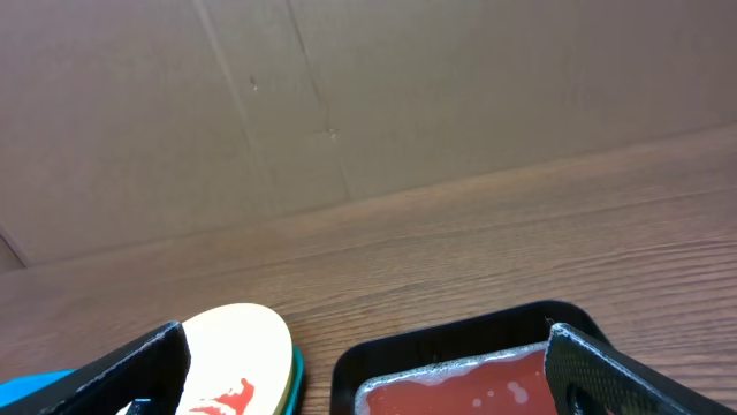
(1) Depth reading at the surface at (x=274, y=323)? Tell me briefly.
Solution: The surface at (x=274, y=323) sits 14.2 inches from the camera.
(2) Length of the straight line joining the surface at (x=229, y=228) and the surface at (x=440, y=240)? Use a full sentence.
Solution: The 3D distance between the surface at (x=229, y=228) and the surface at (x=440, y=240) comes to 17.1 inches.
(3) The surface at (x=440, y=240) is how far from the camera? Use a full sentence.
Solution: The picture puts the surface at (x=440, y=240) at a depth of 18.7 inches.
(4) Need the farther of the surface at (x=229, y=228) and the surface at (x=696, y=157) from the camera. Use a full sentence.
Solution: Comparing the surface at (x=229, y=228) with the surface at (x=696, y=157), the object at greater depth is the surface at (x=229, y=228).
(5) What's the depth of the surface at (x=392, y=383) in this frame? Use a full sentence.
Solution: Measured from the camera, the surface at (x=392, y=383) is 11.6 inches away.
